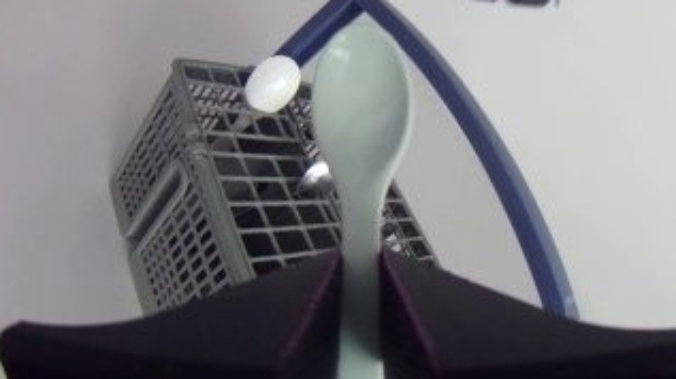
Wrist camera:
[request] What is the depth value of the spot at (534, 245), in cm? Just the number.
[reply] 18.5
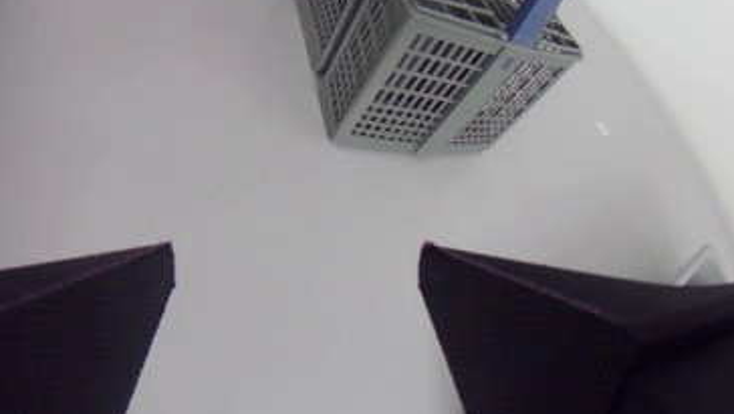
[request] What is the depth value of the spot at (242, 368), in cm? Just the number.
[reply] 21.2
